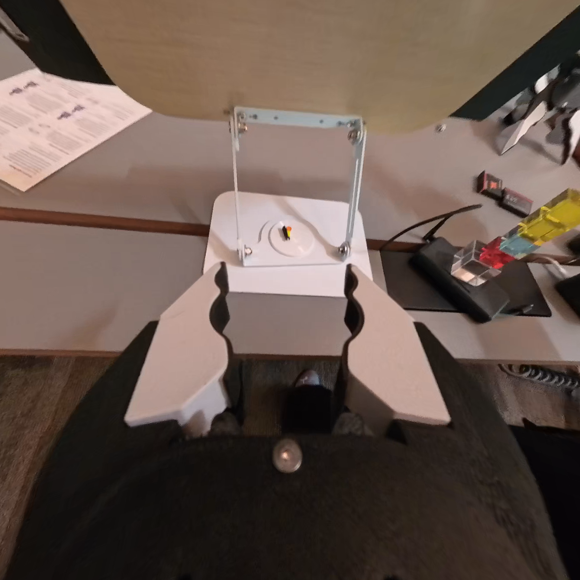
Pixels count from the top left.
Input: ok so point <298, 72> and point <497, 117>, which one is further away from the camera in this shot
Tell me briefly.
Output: Point <497, 117> is more distant.
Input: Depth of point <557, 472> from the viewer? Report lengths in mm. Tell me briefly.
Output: Maybe 217 mm.
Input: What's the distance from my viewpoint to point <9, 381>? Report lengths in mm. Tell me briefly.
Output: Looks like 808 mm.
